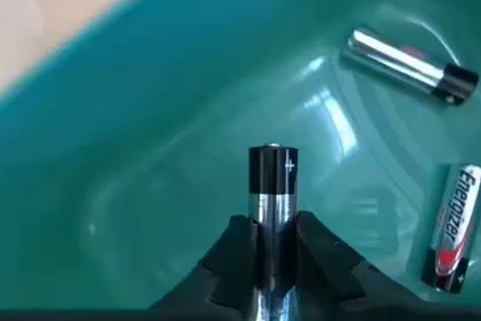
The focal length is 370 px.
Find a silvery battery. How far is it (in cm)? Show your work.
Pixel: (451, 247)
Opposite edges: (440, 290), (471, 164)
Size in the image = √((471 − 440)² + (290 − 164)²) = 130 px
True size ≈ 5.0 cm
Depth = focal length × true size / size in the image = 370 × 5.0 / 130 = 14.2 cm
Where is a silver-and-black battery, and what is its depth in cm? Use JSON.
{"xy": [273, 158], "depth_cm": 10.0}
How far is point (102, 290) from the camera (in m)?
0.16
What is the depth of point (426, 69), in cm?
14.0
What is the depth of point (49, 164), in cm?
12.2
